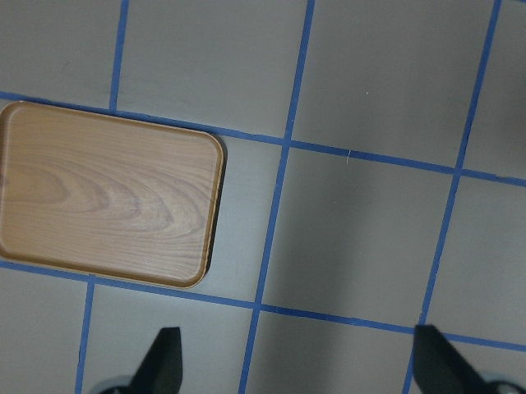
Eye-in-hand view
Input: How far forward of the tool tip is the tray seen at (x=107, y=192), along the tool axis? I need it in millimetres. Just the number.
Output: 375
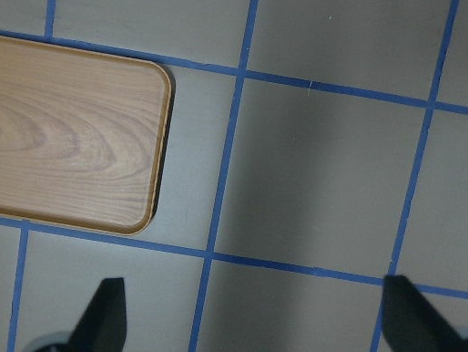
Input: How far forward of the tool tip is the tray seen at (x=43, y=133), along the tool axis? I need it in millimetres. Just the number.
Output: 375
